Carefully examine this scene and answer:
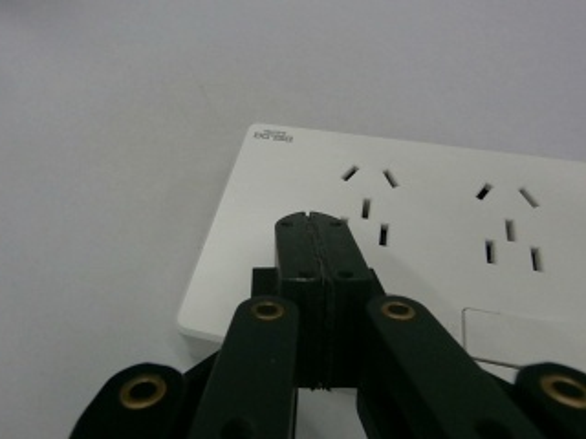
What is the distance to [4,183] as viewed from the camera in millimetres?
170

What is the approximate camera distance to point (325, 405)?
9.7 cm

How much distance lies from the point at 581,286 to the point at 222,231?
0.344 feet

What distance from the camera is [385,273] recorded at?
0.12 metres

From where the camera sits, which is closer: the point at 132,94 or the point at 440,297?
the point at 440,297

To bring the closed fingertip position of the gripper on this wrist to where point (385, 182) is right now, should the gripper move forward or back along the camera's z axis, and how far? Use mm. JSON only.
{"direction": "forward", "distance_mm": 24}

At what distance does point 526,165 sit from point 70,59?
0.777 ft

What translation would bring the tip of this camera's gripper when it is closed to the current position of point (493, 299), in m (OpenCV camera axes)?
(0.053, 0.016, 0.000)

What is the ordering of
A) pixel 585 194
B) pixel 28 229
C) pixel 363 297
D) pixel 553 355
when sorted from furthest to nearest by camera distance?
pixel 28 229
pixel 585 194
pixel 553 355
pixel 363 297

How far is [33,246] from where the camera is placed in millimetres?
151

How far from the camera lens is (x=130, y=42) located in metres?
0.23

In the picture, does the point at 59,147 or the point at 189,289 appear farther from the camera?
the point at 59,147

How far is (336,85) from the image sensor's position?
0.20m

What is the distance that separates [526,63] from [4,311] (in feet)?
0.86

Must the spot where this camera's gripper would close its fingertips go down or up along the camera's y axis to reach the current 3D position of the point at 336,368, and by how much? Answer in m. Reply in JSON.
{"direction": "down", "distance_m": 0.023}

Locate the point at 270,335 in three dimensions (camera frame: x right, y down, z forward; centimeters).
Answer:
(-0.4, 1.9, 6.4)

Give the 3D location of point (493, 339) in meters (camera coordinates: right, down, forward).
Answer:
(0.052, 0.031, 0.106)

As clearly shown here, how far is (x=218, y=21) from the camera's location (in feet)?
0.79

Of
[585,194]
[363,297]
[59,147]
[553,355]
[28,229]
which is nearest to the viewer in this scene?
[363,297]

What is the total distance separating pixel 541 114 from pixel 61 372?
0.732 ft

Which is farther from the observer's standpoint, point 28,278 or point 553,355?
point 28,278

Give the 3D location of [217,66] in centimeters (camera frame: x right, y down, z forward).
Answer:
(-4.2, -8.4, 21.6)

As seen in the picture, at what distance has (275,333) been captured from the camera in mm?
65

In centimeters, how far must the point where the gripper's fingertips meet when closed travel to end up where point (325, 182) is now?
3.2

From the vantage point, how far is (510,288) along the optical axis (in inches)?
4.52

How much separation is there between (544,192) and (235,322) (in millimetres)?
116

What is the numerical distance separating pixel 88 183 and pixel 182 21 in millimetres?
133
